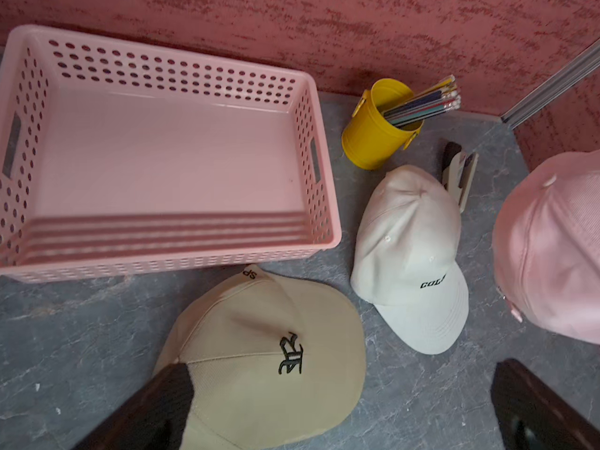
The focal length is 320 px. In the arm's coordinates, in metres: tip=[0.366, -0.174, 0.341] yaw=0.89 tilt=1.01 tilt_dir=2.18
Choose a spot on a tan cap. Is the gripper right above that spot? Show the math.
Tan cap: pixel (265, 338)
Spot straight below the gripper: (236, 375)
Gap right in the image ≈ 0.025 m
Gap up in the image ≈ 0.031 m
Image right, in the arm's axes = (cos(yaw), sin(yaw)) = (cos(0.89), sin(0.89)) = (0.629, 0.777)
Image up, in the arm's axes = (-sin(yaw), cos(yaw)) = (-0.777, 0.629)
Move = gap right × image right + gap up × image up = 0.025 × (0.629, 0.777) + 0.031 × (-0.777, 0.629) = (-0.008, 0.039) m
Target = tip + move = (0.366, -0.174) + (-0.008, 0.039) = (0.358, -0.135) m
Length of the move = √((-0.008)² + 0.039²) = 0.040 m
Lined up (within 0.02 m)? 0.040 ≥ 0.02, so no
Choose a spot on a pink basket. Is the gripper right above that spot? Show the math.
Pink basket: pixel (153, 160)
Spot straight below the gripper: (236, 375)
Gap right in the image ≈ -0.128 m
Gap up in the image ≈ 0.233 m
Image right, in the arm's axes = (cos(yaw), sin(yaw)) = (cos(0.89), sin(0.89)) = (0.629, 0.777)
Image up, in the arm's axes = (-sin(yaw), cos(yaw)) = (-0.777, 0.629)
Move = gap right × image right + gap up × image up = -0.128 × (0.629, 0.777) + 0.233 × (-0.777, 0.629) = (-0.262, 0.047) m
Target = tip + move = (0.366, -0.174) + (-0.262, 0.047) = (0.104, -0.127) m
Length of the move = √((-0.262)² + 0.047²) = 0.266 m
Lined up (within 0.02 m)? 0.266 ≥ 0.02, so no
